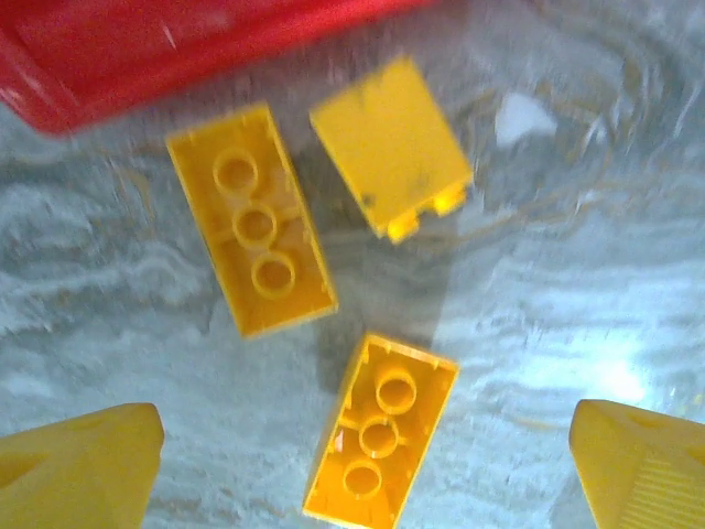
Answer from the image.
(1) Measure the straight-line distance from the yellow brick at (234, 165) to the square yellow lego at (390, 142). In m, please. Leave out the unit.
Solution: 0.047
(2) Quick check: width of the square yellow lego at (390, 142)? In m, please. Leave out the unit.
Solution: 0.032
